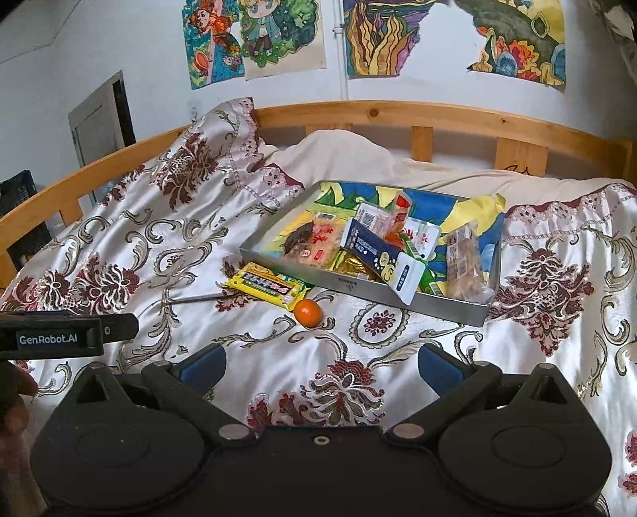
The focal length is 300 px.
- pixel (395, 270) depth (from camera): 30.1 cm.
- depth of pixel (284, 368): 27.0 cm.
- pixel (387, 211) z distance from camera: 43.4 cm.
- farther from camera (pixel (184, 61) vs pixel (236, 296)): Pixel (184, 61).
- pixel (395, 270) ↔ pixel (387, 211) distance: 16.3 cm.
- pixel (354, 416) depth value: 22.7 cm.
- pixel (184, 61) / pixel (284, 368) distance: 102.4 cm.
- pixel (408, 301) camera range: 28.5 cm.
